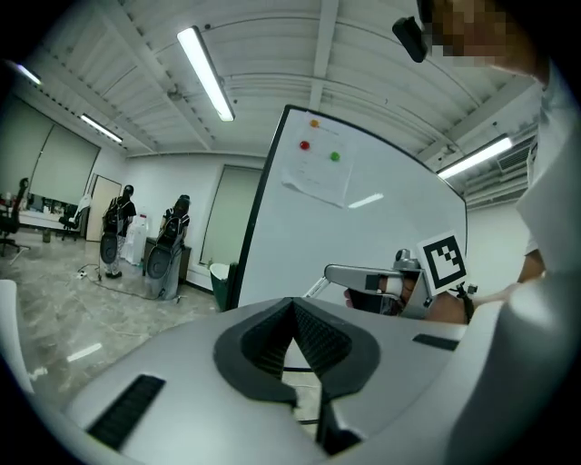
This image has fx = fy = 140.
Along the viewing direction, how far away is the spot at [197, 177]?
237.7cm
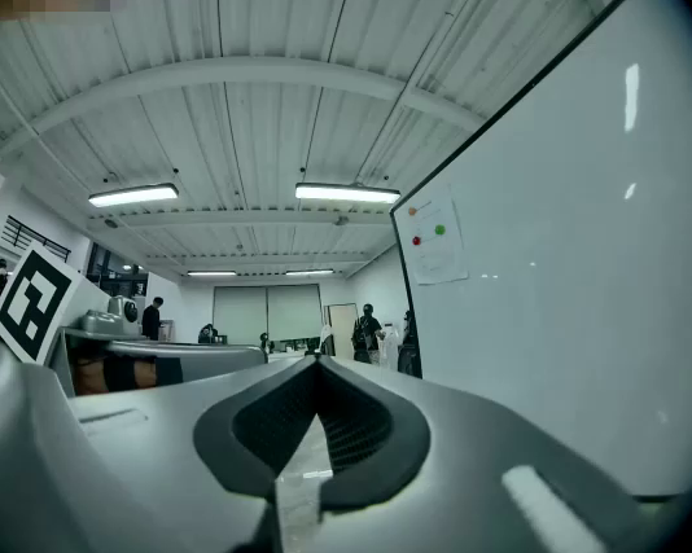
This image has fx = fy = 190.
Along the viewing direction, how far away is the spot at [337, 191]?
189.4cm
